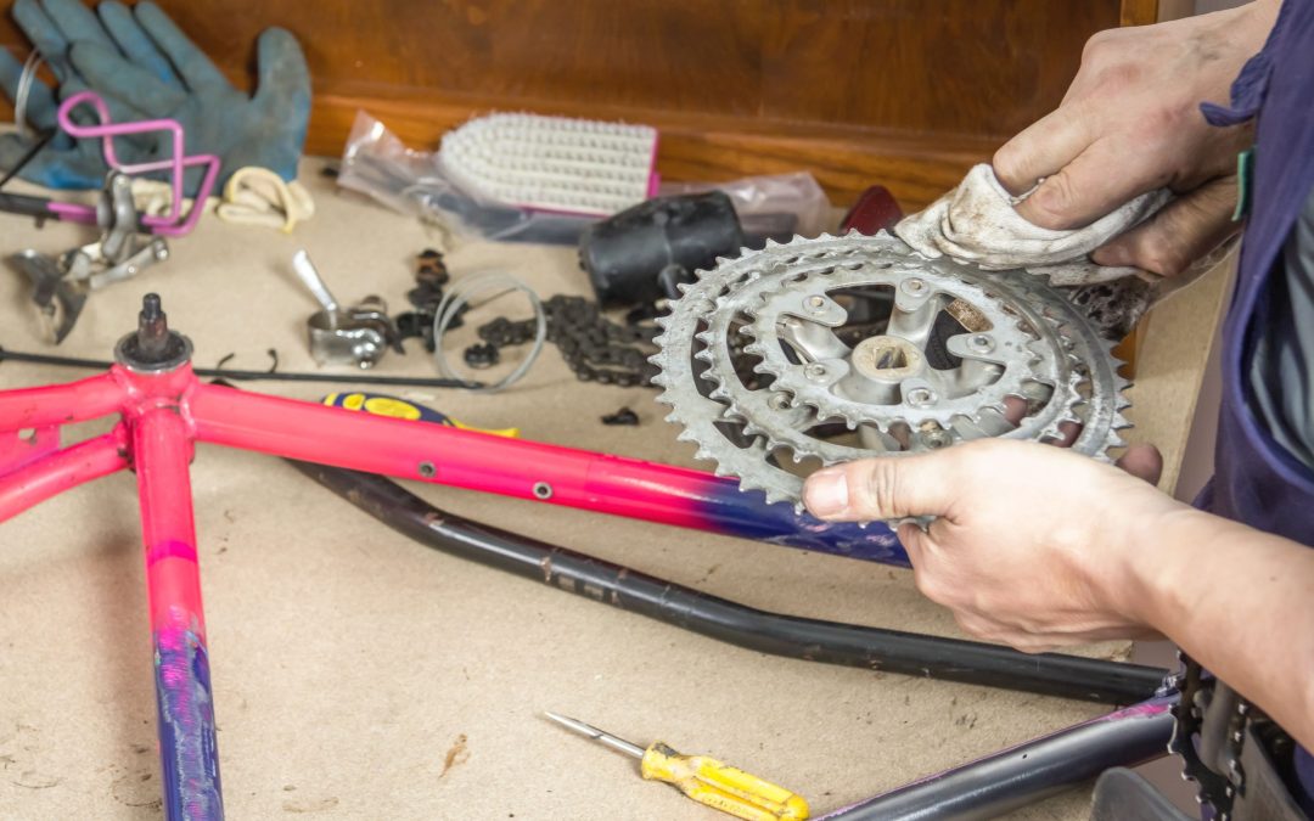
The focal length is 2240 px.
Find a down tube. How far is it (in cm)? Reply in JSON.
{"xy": [522, 470], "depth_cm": 107.7}
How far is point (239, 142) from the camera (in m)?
1.453
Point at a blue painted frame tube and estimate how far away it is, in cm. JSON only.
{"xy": [175, 620], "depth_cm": 98.2}
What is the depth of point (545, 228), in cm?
142.4
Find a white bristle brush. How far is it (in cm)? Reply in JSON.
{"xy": [554, 162], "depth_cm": 143.5}
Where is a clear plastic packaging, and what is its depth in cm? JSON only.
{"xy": [507, 223], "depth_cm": 142.7}
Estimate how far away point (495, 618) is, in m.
1.095
